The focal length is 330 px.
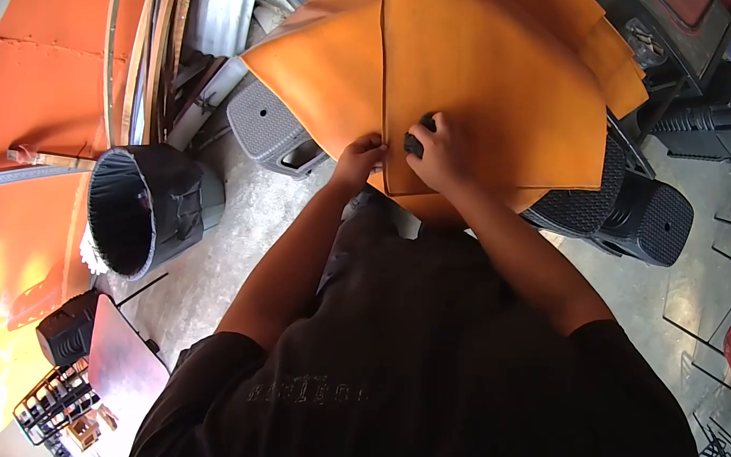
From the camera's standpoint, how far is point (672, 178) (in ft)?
3.867

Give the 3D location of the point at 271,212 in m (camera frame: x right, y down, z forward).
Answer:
(-0.487, -0.084, 1.652)

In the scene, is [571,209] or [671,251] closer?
[571,209]

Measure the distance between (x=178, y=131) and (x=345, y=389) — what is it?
170.1cm

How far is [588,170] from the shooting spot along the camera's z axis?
0.608 meters

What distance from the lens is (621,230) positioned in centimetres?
91.3

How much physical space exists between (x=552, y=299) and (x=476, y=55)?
0.469m

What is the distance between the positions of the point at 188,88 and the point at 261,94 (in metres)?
0.826

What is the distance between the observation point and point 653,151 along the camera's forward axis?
1204mm

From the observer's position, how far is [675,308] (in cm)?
131.2

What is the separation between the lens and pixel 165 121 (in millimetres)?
1453

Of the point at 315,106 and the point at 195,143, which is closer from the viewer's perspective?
the point at 315,106

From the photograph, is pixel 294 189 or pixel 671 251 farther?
pixel 294 189

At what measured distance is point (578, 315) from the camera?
0.331m

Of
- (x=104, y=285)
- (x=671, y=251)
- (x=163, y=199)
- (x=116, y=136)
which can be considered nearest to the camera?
(x=671, y=251)

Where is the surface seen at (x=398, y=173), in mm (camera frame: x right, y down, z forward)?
(62, -102, 612)

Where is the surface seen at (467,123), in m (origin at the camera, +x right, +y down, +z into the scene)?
(0.191, -0.202, 0.585)

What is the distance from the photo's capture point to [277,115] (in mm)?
1053

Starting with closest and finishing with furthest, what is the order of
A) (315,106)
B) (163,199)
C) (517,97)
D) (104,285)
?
(517,97), (315,106), (163,199), (104,285)

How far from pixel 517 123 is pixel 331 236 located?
0.416 meters

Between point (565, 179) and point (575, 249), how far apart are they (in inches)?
42.79

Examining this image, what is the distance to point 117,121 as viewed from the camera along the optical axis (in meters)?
1.321

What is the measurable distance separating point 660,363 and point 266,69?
2.574 m
